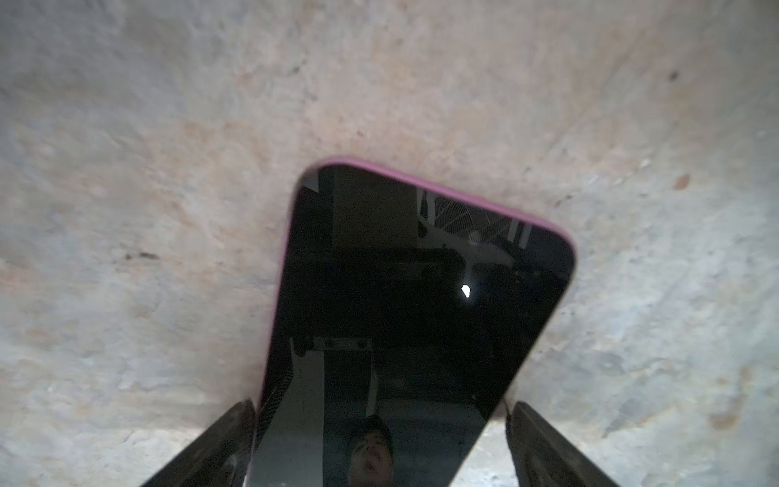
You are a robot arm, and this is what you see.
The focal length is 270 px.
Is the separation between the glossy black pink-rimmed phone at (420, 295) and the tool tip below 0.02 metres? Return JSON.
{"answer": false}

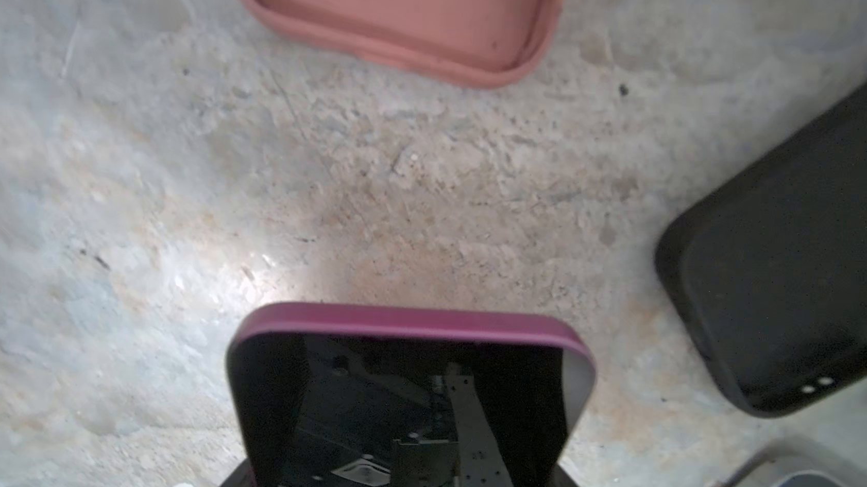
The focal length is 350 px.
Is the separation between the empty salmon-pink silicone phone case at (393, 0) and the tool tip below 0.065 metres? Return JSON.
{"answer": false}

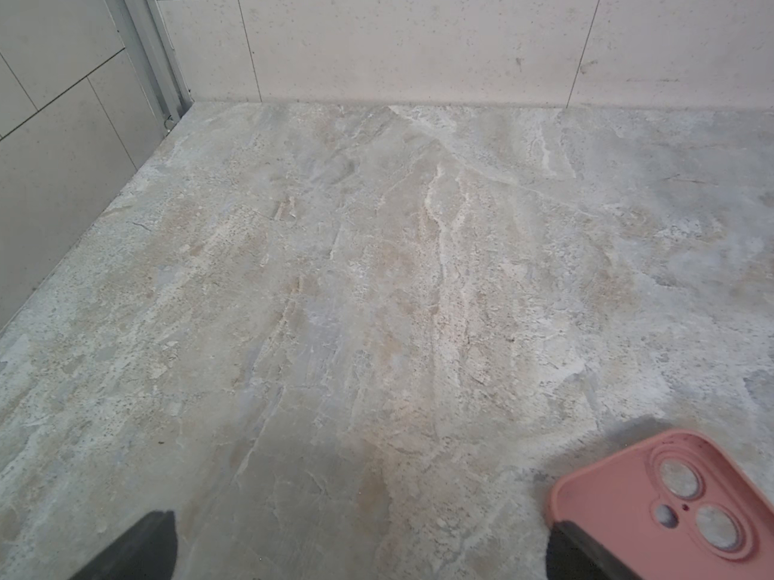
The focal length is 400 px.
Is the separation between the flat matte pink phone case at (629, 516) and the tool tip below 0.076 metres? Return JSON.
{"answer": false}

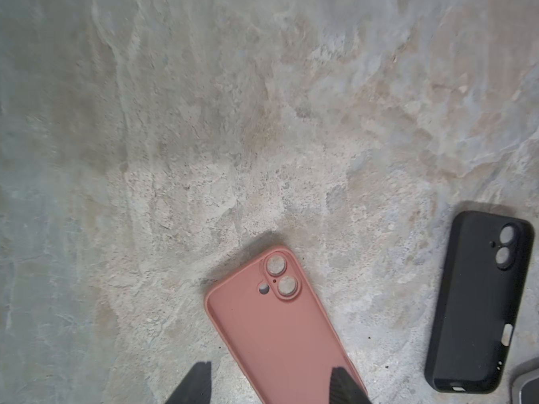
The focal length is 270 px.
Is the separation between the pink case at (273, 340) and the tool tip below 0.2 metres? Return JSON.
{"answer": true}

